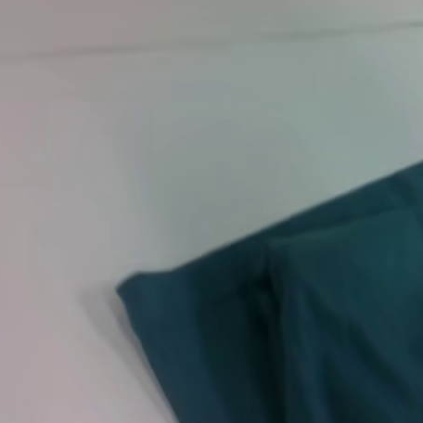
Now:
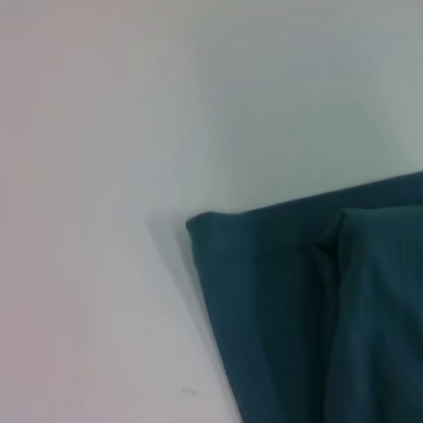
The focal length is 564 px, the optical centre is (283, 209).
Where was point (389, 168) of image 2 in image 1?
[310, 196]
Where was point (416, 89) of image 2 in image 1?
[323, 119]
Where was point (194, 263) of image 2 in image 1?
[131, 327]
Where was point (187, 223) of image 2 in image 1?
[117, 288]
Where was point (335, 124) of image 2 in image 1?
[251, 166]
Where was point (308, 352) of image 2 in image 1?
[259, 388]
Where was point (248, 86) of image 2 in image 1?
[160, 147]
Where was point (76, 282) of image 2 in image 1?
[12, 371]
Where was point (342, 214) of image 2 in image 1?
[271, 248]
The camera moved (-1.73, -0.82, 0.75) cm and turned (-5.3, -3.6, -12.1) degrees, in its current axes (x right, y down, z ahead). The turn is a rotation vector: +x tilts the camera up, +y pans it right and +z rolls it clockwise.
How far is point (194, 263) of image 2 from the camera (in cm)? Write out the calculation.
Match in image 1: (131, 327)
Lens distortion: small
Corrected for the turn = (131, 327) rotated by (5.3, 3.6, 12.1) degrees = (155, 243)
Parallax in x = 155 - 194 = -39 px
Pixels from centre = 155 - 283 = -128 px
Depth = (focal length * move right - pixels from centre * move ahead) / parallax = (564 * (-1.73) - (-128) * 0.75) / (-39) = (-975.72 - (-96)) / (-39) = -879.72 / (-39) = 22.6 cm
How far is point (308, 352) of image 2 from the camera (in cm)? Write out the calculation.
Match in image 1: (259, 388)
Lens distortion: small
Corrected for the turn = (259, 388) rotated by (5.3, 3.6, 12.1) degrees = (264, 327)
Parallax in x = 264 - 308 = -44 px
Pixels from centre = 264 - 283 = -19 px
Depth = (focal length * move right - pixels from centre * move ahead) / parallax = (564 * (-1.73) - (-19) * 0.75) / (-44) = (-975.72 - (-14.25)) / (-44) = -961.47 / (-44) = 21.9 cm
